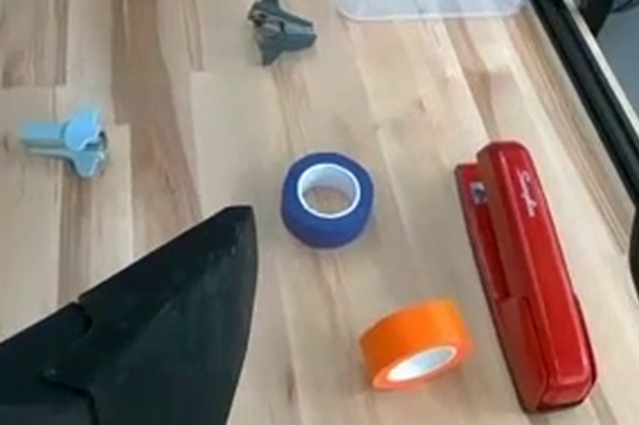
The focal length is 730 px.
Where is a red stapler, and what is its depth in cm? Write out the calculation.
Location: (536, 309)
Endpoints: (485, 147), (565, 405)
Apparent size = sqrt((565 - 485)**2 + (405 - 147)**2) = 270 px
True size ~ 16.9 cm
Distance = focal length * true size / apparent size = 730 * 16.9 / 270 = 45.7 cm
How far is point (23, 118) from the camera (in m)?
0.509
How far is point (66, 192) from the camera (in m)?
0.479
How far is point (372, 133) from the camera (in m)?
0.559
